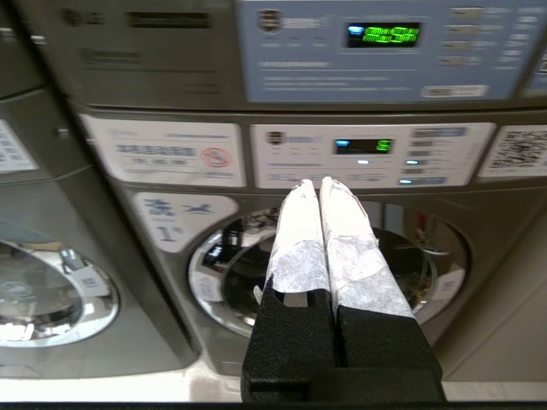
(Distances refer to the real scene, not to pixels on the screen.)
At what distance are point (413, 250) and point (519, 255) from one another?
0.237 m

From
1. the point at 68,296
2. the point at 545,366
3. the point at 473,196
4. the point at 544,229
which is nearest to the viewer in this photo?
the point at 473,196

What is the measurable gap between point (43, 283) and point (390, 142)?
0.723 meters

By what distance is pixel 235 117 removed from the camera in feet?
1.369

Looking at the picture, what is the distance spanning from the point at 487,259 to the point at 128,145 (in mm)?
636

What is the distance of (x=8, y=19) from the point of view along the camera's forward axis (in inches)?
15.86

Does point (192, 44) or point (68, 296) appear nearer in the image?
point (192, 44)

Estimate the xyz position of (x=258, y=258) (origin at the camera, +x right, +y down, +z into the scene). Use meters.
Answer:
(-0.026, 0.093, 0.651)

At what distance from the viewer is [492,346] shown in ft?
3.020

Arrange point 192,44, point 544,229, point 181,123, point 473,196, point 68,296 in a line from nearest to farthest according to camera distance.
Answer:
point 192,44
point 181,123
point 473,196
point 544,229
point 68,296

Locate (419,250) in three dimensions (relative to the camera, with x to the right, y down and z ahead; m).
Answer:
(0.256, 0.080, 0.641)

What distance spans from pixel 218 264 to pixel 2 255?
1.304 feet

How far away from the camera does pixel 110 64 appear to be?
0.382m

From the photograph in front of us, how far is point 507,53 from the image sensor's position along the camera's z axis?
350 mm

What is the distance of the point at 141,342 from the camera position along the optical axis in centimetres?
98.9

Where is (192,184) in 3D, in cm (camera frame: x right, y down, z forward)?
(-10.8, -2.8, 50.6)

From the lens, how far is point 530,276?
0.693 meters

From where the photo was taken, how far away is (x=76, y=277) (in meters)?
0.737

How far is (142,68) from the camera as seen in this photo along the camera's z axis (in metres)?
0.380

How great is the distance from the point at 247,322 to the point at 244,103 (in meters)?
0.550

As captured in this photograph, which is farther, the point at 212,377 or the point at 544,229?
the point at 212,377

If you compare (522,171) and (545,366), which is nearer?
(522,171)

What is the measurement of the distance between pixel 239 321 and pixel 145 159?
46.3 cm
